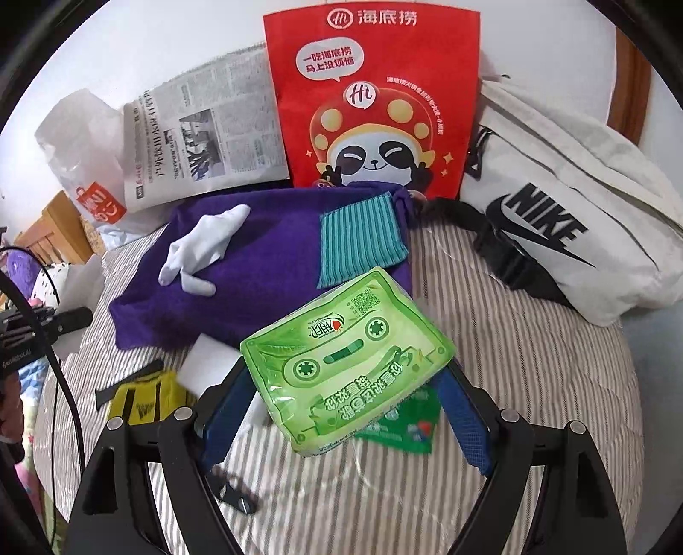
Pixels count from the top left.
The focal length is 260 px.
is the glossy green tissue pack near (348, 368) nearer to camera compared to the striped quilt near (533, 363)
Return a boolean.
True

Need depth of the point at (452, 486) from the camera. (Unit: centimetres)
14.7 centimetres.

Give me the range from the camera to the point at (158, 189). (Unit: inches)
11.7 inches.

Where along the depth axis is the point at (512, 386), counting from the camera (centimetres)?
18.8 centimetres.

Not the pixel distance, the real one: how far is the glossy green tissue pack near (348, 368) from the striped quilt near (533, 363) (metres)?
0.210 metres.

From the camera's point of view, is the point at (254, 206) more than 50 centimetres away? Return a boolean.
False

